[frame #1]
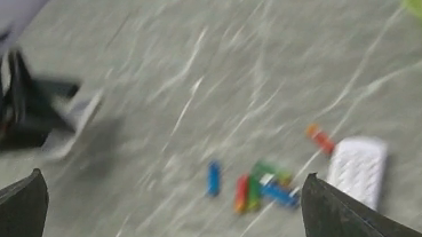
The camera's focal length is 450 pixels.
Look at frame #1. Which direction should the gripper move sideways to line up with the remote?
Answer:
Right.
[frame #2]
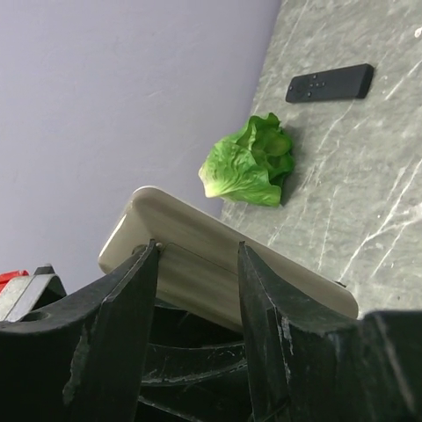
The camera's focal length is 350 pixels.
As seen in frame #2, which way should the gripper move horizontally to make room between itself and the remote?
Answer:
Left.
